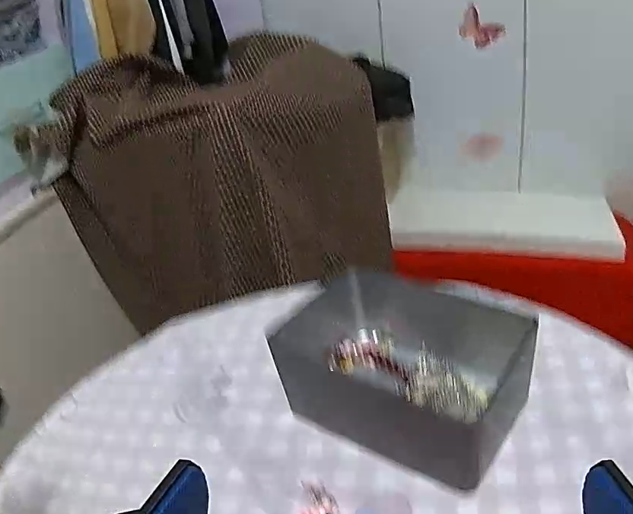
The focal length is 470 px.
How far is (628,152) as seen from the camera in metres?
1.11

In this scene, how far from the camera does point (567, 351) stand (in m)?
0.31

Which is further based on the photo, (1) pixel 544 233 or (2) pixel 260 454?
(1) pixel 544 233

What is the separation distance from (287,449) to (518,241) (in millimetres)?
948

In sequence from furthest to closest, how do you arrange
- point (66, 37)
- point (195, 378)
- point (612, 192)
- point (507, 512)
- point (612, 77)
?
1. point (612, 192)
2. point (612, 77)
3. point (66, 37)
4. point (195, 378)
5. point (507, 512)

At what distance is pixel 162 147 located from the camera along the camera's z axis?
740 mm

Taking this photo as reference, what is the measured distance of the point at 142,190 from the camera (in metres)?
0.80

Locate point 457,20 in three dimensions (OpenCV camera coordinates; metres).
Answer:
(0.352, -0.663, 1.134)

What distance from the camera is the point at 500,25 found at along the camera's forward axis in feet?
3.60

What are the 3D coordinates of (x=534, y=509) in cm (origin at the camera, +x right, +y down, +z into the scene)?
(11.8, 13.7, 21.0)

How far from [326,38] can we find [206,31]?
0.34 m

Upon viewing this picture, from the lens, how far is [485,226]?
3.733 ft

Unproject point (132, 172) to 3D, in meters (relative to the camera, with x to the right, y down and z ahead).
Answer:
(-0.331, -0.159, 0.793)

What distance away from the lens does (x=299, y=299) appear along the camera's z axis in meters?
0.43

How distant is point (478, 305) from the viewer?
278 mm

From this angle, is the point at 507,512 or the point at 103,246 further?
the point at 103,246

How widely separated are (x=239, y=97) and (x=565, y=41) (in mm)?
902

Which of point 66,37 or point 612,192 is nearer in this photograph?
point 66,37

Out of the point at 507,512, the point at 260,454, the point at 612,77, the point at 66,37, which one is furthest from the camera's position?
the point at 612,77

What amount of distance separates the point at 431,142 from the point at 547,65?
1.366 feet

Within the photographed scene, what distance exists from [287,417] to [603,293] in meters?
1.00

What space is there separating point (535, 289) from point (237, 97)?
0.82m

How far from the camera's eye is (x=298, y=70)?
2.803ft
